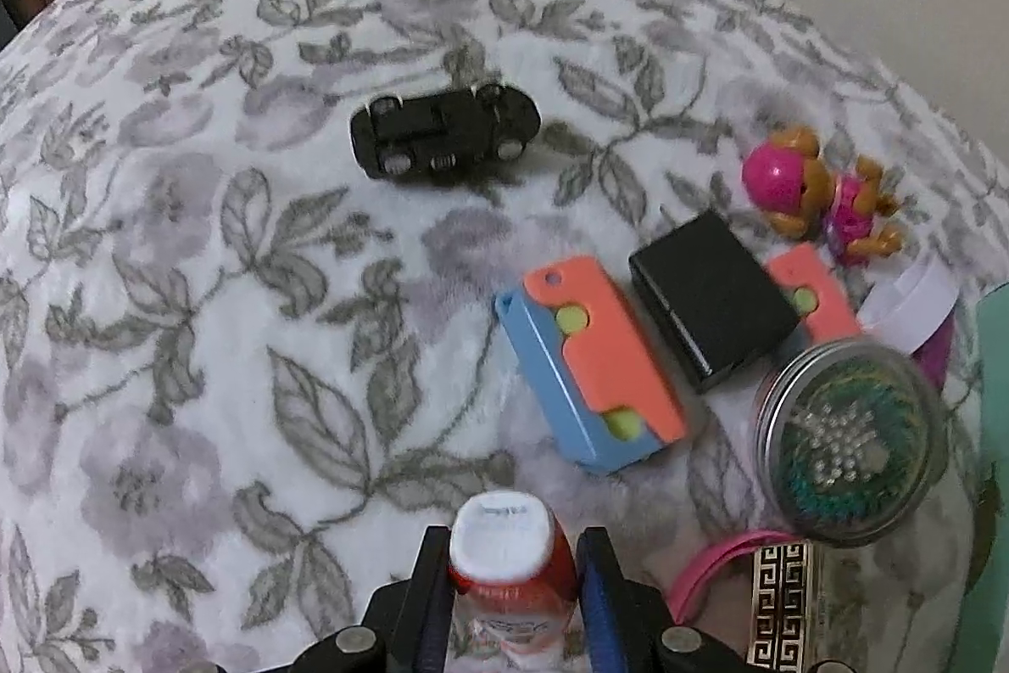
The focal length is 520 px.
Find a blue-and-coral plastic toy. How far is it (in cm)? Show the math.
Pixel: (604, 395)
Opposite edges: (543, 266), (635, 461)
Apparent size = √((635 - 543)² + (461 - 266)²) = 216 px
Real size ≈ 6.9 cm
Depth = focal length · real size / apparent size = 520 · 6.9 / 216 = 16.6 cm
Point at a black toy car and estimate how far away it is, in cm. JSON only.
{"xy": [454, 130], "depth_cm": 18.0}
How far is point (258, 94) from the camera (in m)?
0.210
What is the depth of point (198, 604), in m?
0.151
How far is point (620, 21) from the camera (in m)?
0.237
